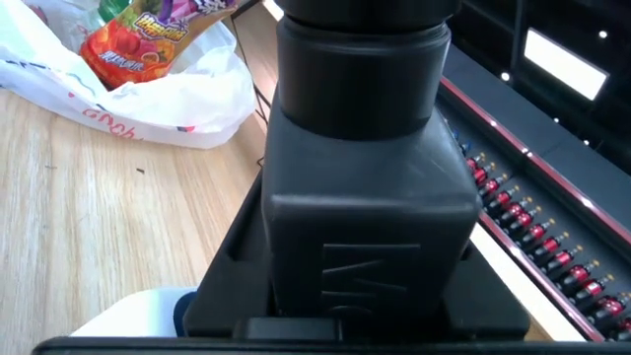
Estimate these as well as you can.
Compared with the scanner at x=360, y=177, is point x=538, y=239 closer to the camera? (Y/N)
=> N
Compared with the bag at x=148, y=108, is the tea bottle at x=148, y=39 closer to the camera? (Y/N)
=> N
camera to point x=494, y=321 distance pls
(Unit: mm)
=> 68 millimeters
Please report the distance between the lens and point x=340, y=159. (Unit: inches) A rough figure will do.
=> 2 inches
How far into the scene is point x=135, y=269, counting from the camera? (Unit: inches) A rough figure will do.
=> 7 inches
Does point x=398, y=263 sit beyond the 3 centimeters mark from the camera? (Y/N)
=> Y
